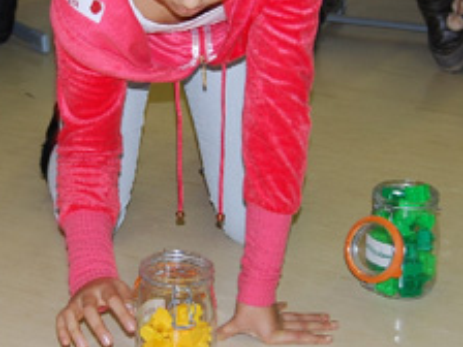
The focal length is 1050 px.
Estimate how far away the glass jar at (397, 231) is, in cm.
162.2
